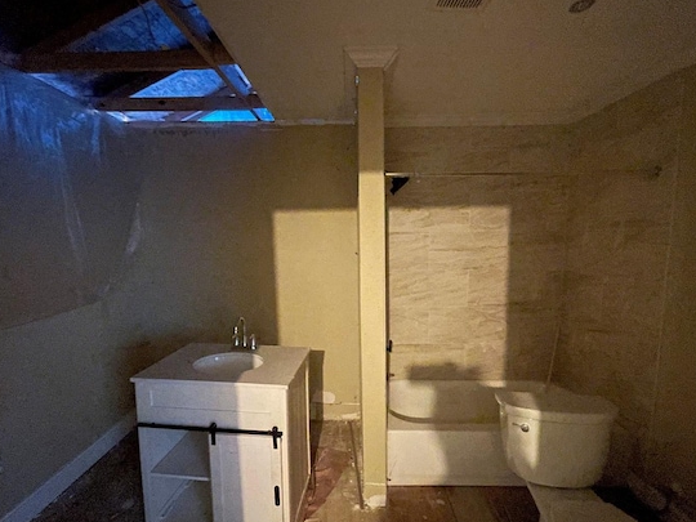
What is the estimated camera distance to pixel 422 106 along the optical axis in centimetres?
222

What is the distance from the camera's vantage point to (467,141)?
7.99 ft

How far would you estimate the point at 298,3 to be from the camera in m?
1.24

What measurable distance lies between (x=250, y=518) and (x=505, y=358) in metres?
1.97

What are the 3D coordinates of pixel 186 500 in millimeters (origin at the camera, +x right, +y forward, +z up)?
(-830, 1675, -1230)

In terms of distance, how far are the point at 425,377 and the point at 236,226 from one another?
1813 millimetres

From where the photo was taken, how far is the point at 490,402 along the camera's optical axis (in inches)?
96.7

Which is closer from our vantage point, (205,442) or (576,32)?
(576,32)

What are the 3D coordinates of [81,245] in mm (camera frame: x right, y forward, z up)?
(-1586, 1993, 88)

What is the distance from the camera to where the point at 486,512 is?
172cm

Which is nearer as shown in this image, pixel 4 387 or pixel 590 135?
pixel 4 387

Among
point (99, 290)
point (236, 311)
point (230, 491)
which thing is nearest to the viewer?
point (230, 491)

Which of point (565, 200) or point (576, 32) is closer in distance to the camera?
point (576, 32)

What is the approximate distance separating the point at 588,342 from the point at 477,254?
88 cm

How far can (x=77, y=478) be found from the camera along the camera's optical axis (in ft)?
6.25

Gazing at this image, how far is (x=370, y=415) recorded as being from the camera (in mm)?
1745

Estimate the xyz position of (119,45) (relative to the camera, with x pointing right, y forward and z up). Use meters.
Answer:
(-1.25, 1.88, 1.17)

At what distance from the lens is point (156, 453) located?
4.97ft

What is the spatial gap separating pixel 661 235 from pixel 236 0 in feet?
7.16

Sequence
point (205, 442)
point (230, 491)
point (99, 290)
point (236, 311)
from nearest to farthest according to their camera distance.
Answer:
point (230, 491), point (205, 442), point (99, 290), point (236, 311)

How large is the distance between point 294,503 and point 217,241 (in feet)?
5.80

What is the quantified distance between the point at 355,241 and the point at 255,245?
2.43 feet

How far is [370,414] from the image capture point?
5.72 ft
